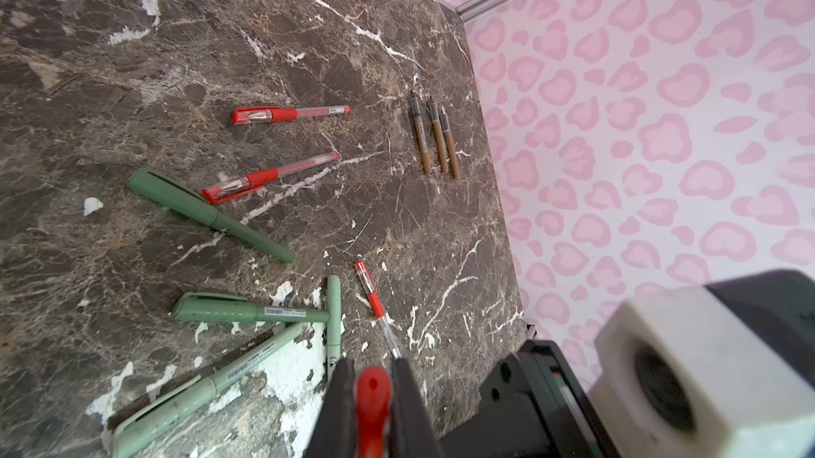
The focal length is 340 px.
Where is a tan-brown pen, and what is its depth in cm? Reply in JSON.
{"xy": [445, 121], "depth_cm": 59.8}
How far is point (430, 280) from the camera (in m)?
0.48
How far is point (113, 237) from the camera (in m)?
0.21
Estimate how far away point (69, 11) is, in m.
0.21
